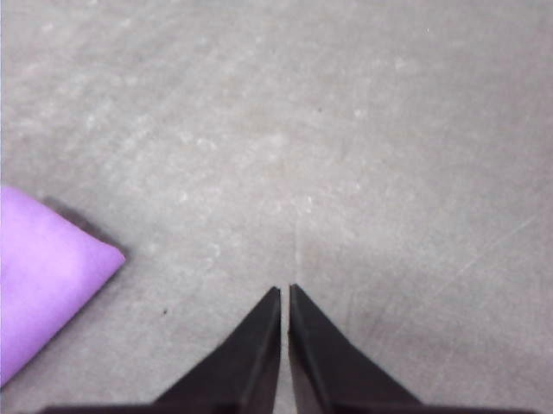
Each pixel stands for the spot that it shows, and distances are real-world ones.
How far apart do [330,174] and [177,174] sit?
14.0 centimetres

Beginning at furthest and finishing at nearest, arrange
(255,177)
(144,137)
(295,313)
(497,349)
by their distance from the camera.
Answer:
1. (144,137)
2. (255,177)
3. (497,349)
4. (295,313)

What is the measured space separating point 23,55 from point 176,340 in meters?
0.423

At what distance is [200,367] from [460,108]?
389mm

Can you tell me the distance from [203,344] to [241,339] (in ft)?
0.649

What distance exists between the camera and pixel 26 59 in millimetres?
472

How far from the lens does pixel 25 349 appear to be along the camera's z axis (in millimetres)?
251

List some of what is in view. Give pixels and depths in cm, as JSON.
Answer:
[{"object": "clothes", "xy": [47, 266], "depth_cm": 27.2}]

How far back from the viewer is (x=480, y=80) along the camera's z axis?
0.413 metres

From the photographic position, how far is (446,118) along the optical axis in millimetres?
384

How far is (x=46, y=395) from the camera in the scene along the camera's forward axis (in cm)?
25.6

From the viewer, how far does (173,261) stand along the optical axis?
1.011 ft

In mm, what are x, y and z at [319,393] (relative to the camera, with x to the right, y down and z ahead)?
(6, 34, 71)

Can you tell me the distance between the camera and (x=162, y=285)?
297mm

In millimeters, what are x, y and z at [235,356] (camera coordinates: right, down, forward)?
(-10, 31, 81)

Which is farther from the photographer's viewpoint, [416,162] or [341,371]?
[416,162]

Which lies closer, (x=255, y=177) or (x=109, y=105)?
(x=255, y=177)

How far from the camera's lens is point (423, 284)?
28.9 cm
